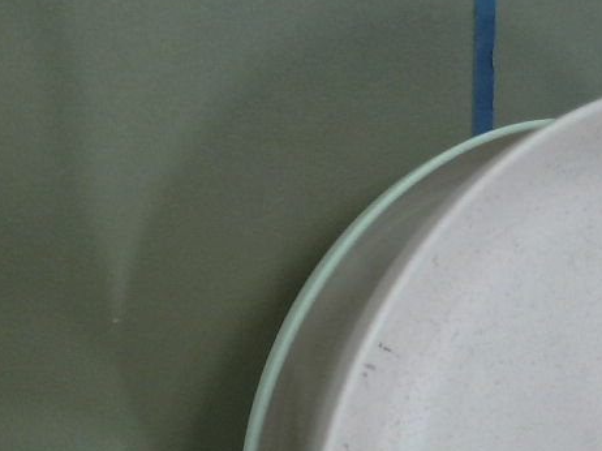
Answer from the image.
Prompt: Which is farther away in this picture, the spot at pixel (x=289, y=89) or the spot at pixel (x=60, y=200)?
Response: spot at pixel (x=289, y=89)

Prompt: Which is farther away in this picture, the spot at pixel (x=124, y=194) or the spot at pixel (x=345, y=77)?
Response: spot at pixel (x=345, y=77)

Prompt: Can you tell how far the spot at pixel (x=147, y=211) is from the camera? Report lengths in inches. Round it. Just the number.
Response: 7

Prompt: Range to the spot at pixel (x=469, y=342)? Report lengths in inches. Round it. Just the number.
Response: 7

